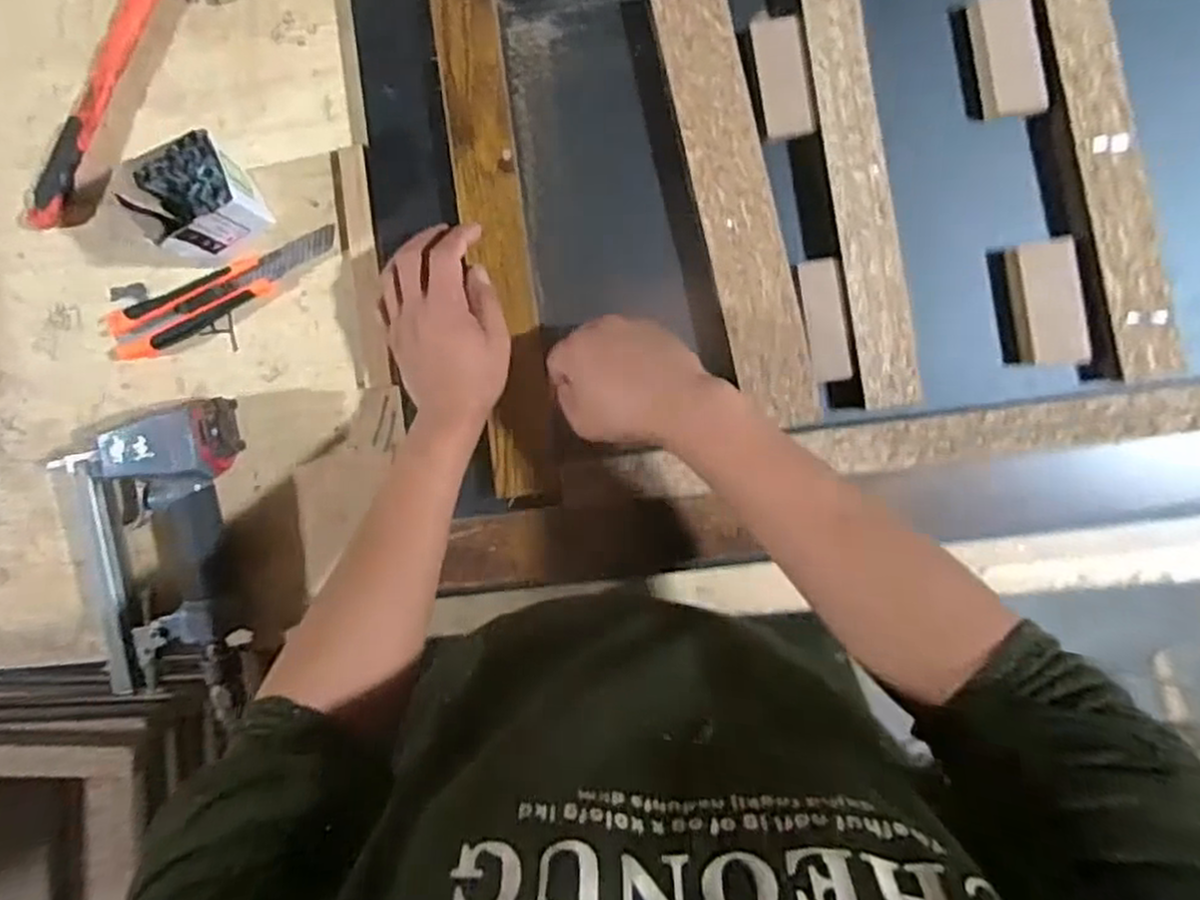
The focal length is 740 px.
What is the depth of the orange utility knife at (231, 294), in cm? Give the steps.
Edge pixels: (115, 340), (335, 246)
True span across the line of sight ≈ 17.9 cm
Span in pixels = √((335 - 115)² + (340 - 246)²) = 239 px
Distance = focal length · true span / span in pixels = 740 · 17.9 / 239 = 55.4 cm
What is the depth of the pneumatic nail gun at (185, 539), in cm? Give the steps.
Edge pixels: (219, 397), (223, 723)
True span across the line of sight ≈ 23.4 cm
Span in pixels = √((223 - 219)² + (723 - 397)²) = 326 px
Distance = focal length · true span / span in pixels = 740 · 23.4 / 326 = 53.1 cm
